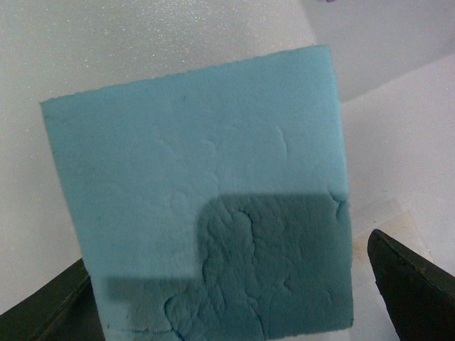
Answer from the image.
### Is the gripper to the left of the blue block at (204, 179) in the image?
no

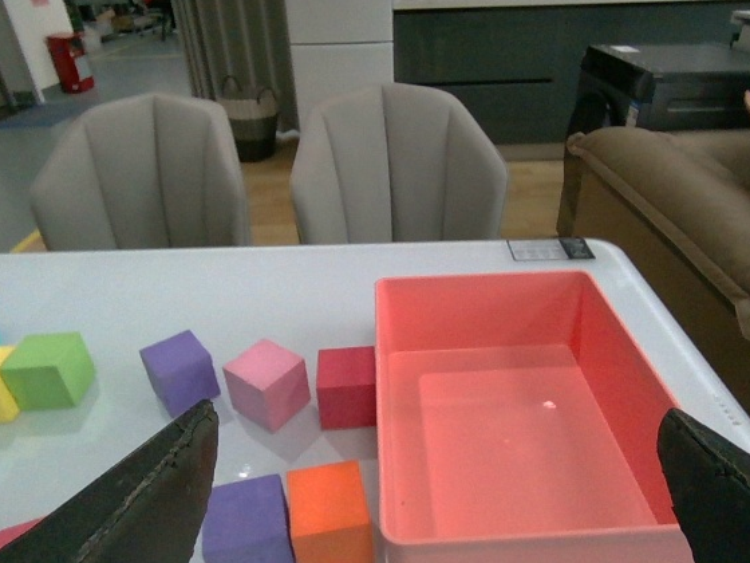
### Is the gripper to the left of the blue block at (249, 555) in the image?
no

